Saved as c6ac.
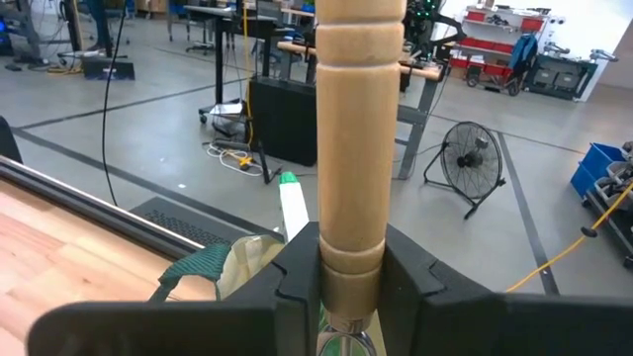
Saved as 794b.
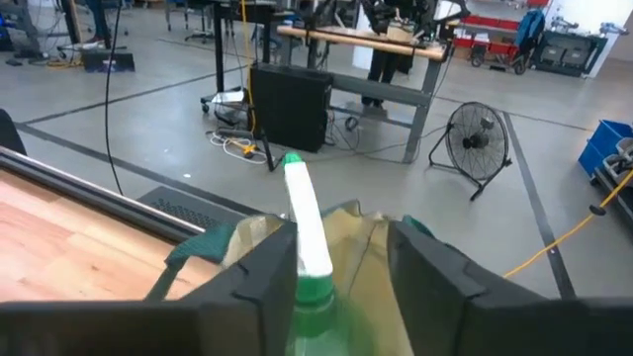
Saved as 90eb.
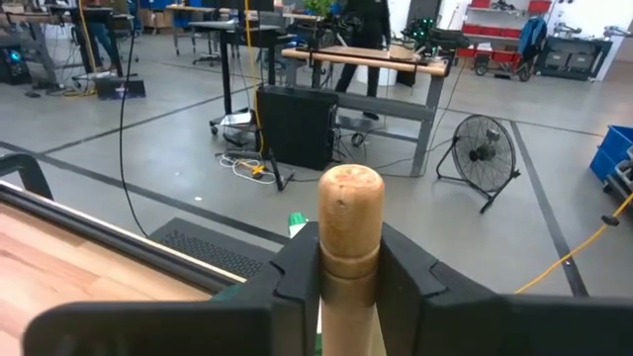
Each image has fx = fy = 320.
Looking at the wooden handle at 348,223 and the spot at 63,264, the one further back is the spot at 63,264.
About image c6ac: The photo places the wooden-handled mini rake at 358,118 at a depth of 0.07 meters.
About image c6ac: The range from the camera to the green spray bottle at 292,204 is 0.21 meters.
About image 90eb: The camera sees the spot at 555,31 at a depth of 5.85 meters.
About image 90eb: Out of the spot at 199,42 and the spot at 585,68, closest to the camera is the spot at 585,68.
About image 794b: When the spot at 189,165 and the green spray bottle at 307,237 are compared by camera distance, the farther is the spot at 189,165.
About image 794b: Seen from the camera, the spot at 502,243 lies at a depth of 1.83 meters.
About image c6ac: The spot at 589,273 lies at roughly 1.87 meters from the camera.
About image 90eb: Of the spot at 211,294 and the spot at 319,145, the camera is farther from the spot at 319,145.
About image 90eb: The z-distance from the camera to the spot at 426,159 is 2.83 meters.
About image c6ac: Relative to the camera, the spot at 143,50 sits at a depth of 5.32 meters.
